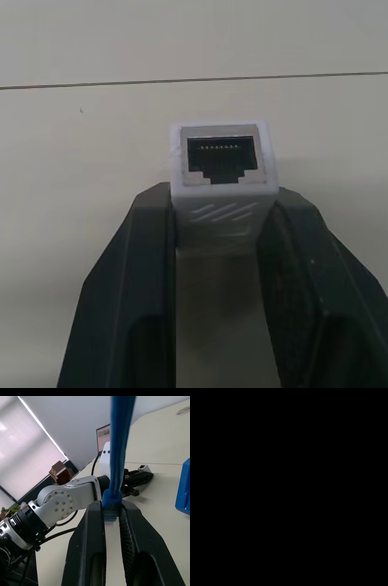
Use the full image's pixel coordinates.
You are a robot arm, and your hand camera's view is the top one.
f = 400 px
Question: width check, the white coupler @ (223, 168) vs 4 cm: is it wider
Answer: No.

